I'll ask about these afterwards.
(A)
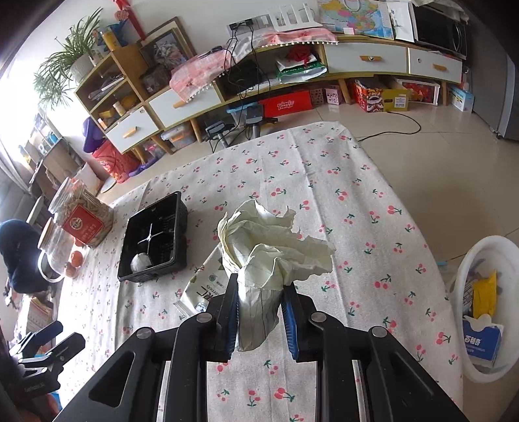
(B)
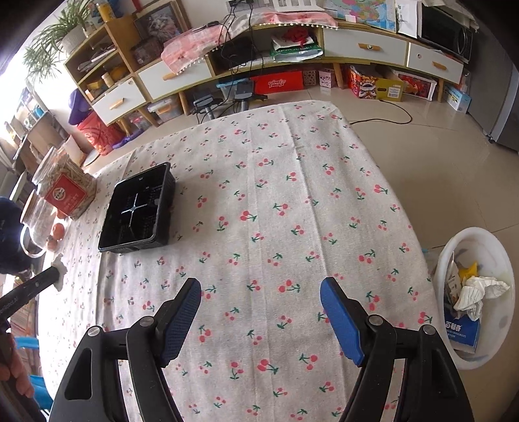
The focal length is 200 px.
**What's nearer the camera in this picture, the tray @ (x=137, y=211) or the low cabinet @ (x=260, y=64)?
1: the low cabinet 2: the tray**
2

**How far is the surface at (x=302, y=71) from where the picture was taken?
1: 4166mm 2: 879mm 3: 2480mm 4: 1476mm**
2

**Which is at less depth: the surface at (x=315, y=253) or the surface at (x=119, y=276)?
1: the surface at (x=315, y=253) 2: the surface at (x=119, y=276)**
1

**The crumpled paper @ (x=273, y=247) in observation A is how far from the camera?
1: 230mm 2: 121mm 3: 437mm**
2

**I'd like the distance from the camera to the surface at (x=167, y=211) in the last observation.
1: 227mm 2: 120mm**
1

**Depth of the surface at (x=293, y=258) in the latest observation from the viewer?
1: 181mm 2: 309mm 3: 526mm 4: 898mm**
1

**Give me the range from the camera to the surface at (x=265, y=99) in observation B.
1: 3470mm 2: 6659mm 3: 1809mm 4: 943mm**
4

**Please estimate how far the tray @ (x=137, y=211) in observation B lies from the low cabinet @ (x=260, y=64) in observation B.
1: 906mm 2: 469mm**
1

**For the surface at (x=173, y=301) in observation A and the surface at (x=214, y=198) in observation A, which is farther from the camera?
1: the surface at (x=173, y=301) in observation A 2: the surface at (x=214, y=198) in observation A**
2

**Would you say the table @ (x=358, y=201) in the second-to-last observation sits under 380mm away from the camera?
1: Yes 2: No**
1

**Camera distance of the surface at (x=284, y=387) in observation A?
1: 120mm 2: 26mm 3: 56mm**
1

